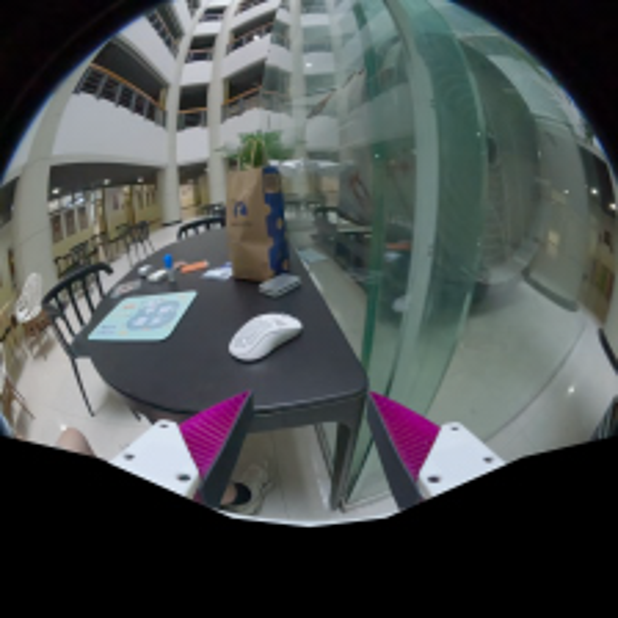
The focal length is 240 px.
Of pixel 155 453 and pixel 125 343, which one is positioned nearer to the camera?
pixel 155 453

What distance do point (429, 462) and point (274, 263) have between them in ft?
1.882

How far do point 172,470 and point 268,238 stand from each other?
1.832 ft

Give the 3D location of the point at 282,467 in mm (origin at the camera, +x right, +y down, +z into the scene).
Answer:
(-114, 680, 862)

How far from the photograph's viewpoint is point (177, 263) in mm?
837

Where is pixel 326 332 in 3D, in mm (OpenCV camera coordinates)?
(30, 41, 408)

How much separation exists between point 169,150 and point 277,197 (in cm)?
841.8

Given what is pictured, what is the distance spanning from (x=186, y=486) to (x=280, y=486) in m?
0.981

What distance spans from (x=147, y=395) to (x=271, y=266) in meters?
0.426

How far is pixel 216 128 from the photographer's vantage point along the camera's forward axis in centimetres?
521.5

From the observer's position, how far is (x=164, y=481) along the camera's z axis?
0.055 m

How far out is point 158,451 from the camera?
0.239 ft

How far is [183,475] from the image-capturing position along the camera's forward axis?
6.2 cm

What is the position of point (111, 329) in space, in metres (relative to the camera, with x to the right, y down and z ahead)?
(-0.460, 0.050, 0.416)

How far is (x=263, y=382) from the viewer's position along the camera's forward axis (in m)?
0.306

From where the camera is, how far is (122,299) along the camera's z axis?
1.858 ft

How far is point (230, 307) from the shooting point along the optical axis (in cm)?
50.0

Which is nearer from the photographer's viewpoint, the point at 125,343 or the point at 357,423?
the point at 357,423

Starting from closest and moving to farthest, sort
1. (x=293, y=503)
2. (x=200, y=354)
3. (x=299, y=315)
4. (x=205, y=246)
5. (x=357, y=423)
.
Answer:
1. (x=357, y=423)
2. (x=200, y=354)
3. (x=299, y=315)
4. (x=293, y=503)
5. (x=205, y=246)

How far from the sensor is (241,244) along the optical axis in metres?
0.586

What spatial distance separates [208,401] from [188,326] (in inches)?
8.34

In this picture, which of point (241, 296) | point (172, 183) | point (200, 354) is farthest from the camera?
point (172, 183)

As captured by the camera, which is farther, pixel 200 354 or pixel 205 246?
pixel 205 246
